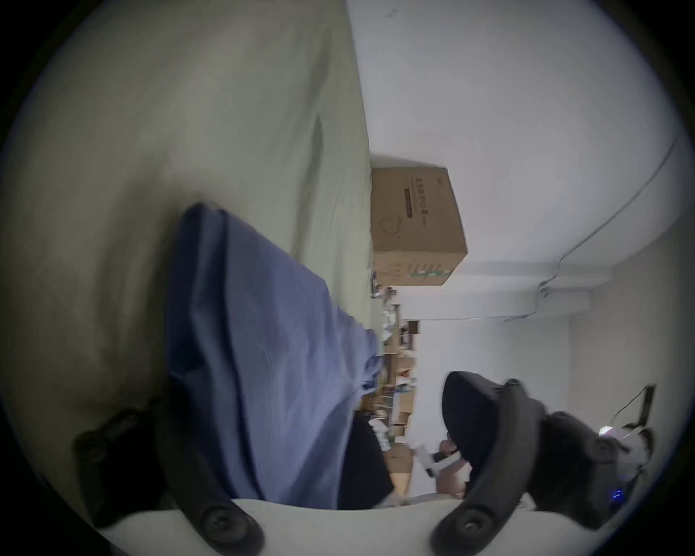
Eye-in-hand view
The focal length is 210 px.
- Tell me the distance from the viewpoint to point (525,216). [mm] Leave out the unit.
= 1339
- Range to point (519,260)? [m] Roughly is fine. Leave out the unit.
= 2.18
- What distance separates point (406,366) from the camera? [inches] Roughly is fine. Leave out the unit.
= 105
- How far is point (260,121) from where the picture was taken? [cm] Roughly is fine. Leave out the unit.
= 10
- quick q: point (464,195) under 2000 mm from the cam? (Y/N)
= Y
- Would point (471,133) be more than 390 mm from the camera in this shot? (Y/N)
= Y
